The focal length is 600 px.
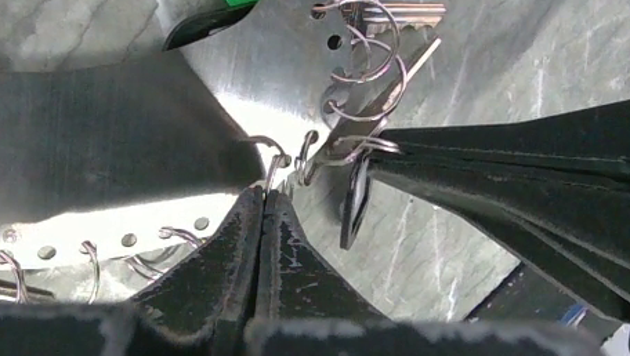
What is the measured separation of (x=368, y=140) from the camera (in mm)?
163

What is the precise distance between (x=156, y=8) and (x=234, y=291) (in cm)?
8.1

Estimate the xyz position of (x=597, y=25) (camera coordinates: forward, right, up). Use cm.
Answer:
(22.3, 10.6, 5.7)

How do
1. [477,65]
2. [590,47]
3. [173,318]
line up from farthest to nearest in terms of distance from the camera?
[590,47]
[477,65]
[173,318]

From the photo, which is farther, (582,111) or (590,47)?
(590,47)

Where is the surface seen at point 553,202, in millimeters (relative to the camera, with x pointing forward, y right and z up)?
(127, 50, -5)

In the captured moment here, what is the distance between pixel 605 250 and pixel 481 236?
0.132 m

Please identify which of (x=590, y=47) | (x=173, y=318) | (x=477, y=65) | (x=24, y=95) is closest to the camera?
(x=173, y=318)

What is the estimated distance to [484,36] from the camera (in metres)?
0.196

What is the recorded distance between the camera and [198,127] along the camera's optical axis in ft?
0.486

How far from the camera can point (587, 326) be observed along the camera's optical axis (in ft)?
1.080

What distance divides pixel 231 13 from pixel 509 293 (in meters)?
0.199

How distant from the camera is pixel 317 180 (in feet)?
0.617

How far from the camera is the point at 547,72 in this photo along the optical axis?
8.70 inches

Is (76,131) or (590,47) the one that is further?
(590,47)

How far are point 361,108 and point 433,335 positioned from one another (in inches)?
5.37

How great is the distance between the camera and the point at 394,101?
0.557ft

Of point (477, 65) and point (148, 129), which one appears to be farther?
point (477, 65)

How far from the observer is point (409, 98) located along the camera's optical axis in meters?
0.193

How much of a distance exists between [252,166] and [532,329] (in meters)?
0.127

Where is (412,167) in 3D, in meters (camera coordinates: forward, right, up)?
(0.151, 0.024, 0.003)

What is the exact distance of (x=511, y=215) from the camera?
0.479 feet

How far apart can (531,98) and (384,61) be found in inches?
3.41
